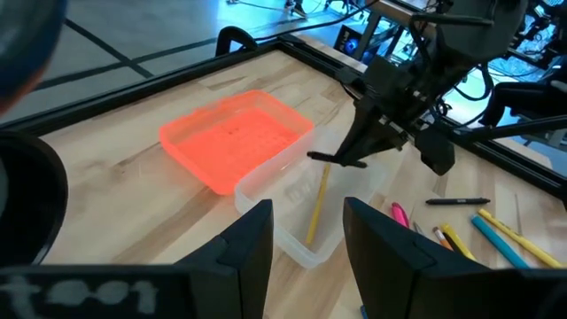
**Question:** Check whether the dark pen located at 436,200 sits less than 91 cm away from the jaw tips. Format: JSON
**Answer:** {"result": true}

